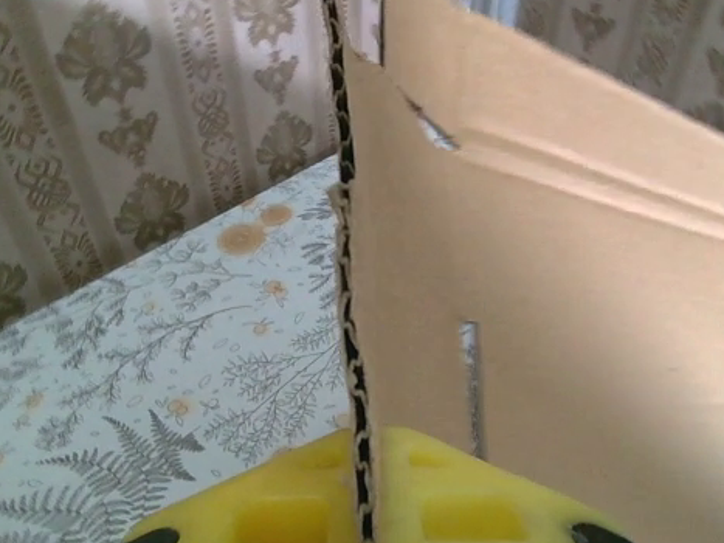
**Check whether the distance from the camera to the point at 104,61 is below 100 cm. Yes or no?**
yes

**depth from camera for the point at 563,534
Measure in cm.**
It's roughly 6.3 cm from the lens.

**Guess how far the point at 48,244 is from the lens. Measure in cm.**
About 45.1 cm from the camera.

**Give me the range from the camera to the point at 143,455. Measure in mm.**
367 mm.

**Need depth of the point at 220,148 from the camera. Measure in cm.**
Looks like 52.0 cm.

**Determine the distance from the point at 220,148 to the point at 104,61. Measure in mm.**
Approximately 129 mm.

